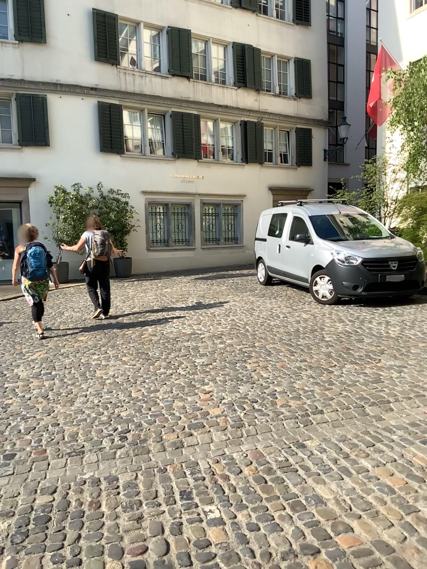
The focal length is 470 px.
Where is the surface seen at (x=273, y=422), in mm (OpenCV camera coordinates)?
(435, 1026, 3486)

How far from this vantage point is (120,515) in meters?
2.45

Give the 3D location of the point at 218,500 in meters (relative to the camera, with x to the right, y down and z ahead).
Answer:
(0.02, 1.16, 2.54)

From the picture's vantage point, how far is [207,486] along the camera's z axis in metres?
2.68

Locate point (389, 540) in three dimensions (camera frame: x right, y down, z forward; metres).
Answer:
(0.79, 1.16, 2.14)

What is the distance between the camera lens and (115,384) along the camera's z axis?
4492 mm

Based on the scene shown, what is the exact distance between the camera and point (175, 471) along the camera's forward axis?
2.88 meters

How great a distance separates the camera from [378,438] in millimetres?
3164

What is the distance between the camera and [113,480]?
2820 millimetres

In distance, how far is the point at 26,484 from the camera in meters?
2.83

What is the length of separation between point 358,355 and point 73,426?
2.90 meters

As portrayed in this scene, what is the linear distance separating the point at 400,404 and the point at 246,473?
158 centimetres

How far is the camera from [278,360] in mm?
4910

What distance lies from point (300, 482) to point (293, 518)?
0.33m

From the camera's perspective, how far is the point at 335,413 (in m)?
3.59

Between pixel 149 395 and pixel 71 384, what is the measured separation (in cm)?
91
